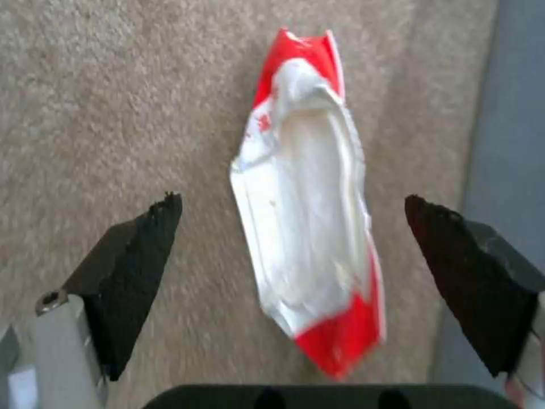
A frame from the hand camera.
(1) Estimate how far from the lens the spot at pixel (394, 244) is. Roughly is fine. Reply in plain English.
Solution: Relative to the camera, the spot at pixel (394, 244) sits at a depth of 23 centimeters.
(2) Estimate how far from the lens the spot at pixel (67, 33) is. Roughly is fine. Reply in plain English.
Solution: Relative to the camera, the spot at pixel (67, 33) sits at a depth of 14 centimeters.
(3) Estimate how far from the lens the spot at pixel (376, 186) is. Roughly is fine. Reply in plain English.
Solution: Relative to the camera, the spot at pixel (376, 186) sits at a depth of 23 centimeters.
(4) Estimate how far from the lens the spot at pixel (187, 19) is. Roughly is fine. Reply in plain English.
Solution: Relative to the camera, the spot at pixel (187, 19) sits at a depth of 16 centimeters.
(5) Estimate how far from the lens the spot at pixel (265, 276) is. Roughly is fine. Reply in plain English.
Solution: Relative to the camera, the spot at pixel (265, 276) sits at a depth of 16 centimeters.
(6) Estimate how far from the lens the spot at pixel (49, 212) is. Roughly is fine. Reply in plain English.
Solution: Relative to the camera, the spot at pixel (49, 212) sits at a depth of 12 centimeters.
